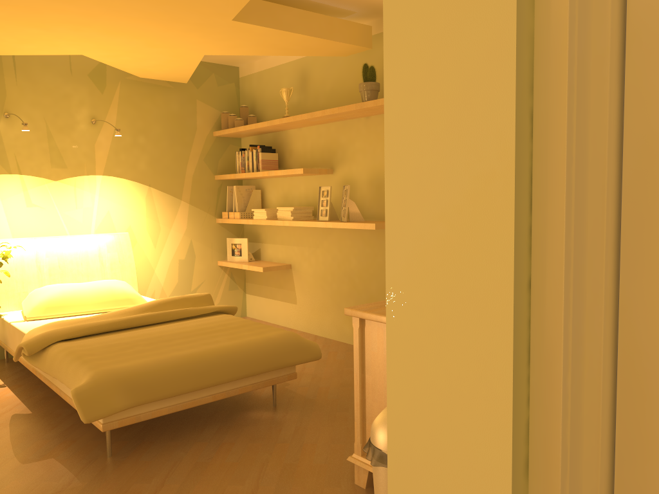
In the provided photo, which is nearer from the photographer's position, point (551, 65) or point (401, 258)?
point (551, 65)

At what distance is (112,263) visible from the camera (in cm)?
457

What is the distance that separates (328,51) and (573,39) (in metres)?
3.06

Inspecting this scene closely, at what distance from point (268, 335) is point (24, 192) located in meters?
2.47

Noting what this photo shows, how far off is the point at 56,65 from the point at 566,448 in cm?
449

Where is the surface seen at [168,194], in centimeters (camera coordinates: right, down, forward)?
(-141, -46, 501)

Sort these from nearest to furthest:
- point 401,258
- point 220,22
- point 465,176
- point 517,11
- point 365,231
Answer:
point 517,11 → point 465,176 → point 401,258 → point 220,22 → point 365,231

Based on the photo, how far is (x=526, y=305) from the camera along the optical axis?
1136mm

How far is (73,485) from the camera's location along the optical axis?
7.64 ft

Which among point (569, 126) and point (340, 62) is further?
point (340, 62)

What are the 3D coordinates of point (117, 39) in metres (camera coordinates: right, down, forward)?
(-1.32, -1.29, 3.54)

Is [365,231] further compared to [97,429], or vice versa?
[365,231]

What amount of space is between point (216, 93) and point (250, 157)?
810 millimetres

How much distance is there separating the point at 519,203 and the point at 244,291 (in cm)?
466

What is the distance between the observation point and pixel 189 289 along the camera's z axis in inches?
205

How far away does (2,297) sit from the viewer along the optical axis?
4036mm

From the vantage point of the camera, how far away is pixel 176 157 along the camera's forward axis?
5.05 meters

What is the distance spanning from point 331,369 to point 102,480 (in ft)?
5.76

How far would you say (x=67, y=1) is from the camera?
2.86m

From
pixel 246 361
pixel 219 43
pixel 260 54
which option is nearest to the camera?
pixel 246 361

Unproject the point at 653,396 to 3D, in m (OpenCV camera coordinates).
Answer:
(0.62, 0.29, 1.10)

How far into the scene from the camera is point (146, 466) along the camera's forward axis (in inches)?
97.7

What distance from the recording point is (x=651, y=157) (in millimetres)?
1073
